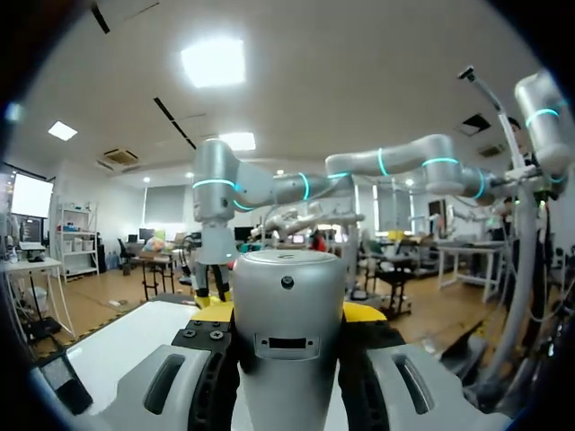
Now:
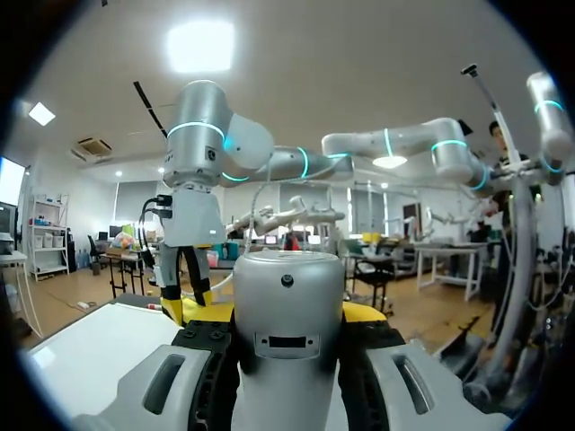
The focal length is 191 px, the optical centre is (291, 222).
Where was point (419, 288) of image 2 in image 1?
[440, 287]
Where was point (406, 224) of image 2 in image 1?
[431, 221]
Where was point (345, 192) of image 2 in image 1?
[371, 190]
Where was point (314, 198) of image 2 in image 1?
[336, 200]
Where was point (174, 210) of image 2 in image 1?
[203, 241]
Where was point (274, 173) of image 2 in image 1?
[279, 198]
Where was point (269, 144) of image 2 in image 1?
[270, 182]
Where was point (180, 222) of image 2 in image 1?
[207, 249]
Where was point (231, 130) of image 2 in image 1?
[239, 177]
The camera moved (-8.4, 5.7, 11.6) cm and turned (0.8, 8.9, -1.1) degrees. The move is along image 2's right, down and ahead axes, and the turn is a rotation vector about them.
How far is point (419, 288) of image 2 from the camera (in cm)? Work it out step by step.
In image 1: (440, 287)
Lens distortion: too large to triangulate
Depth ≈ 266.4 cm
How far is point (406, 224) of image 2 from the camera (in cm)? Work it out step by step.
In image 1: (431, 221)
Lens distortion: too large to triangulate
Depth ≈ 477.6 cm
